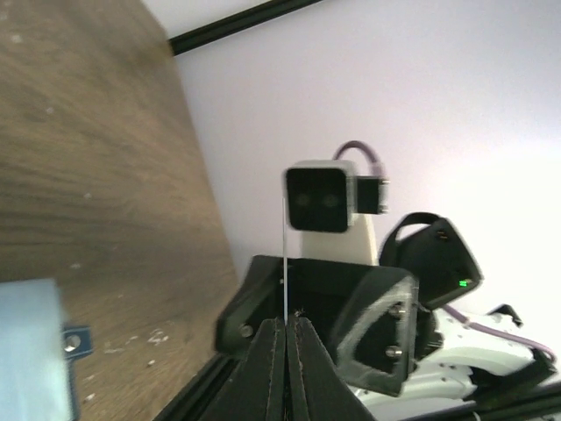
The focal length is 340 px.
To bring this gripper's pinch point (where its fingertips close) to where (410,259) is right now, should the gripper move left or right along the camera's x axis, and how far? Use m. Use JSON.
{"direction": "right", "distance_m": 0.098}

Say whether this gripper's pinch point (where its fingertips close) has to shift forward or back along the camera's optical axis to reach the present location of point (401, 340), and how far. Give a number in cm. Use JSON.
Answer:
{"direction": "forward", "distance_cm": 9.0}

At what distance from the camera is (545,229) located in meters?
0.714

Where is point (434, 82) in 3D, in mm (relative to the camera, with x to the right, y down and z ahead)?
(343, -298, 778)

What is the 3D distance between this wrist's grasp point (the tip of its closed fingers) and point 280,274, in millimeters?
102

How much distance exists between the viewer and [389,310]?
0.606 feet

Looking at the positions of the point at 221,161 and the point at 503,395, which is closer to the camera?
the point at 503,395

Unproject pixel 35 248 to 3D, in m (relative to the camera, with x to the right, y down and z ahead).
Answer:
(-0.187, 0.026, 0.256)

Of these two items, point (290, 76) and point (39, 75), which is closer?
point (39, 75)

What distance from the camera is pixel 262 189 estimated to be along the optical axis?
31.88 inches

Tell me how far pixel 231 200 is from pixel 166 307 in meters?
0.424

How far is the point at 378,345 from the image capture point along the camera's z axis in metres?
0.181

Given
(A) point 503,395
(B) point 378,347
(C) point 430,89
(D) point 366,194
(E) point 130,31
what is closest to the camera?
(B) point 378,347

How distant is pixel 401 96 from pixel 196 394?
0.720 metres

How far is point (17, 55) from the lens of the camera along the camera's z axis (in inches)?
11.92

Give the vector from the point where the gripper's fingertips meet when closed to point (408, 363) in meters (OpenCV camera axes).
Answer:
(0.068, 0.048, 0.094)

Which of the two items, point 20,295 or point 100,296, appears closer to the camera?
point 20,295

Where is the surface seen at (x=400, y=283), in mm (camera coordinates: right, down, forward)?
(63, 38, 187)

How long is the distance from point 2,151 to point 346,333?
0.914 feet

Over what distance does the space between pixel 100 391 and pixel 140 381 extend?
56mm

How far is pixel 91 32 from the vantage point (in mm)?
452

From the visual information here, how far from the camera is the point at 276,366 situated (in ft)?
0.228

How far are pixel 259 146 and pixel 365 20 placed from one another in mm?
392

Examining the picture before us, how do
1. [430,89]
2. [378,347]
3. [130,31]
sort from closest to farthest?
[378,347] < [130,31] < [430,89]

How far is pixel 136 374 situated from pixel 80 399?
0.241 feet

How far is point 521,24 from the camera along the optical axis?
761 millimetres

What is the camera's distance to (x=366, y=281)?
0.578ft
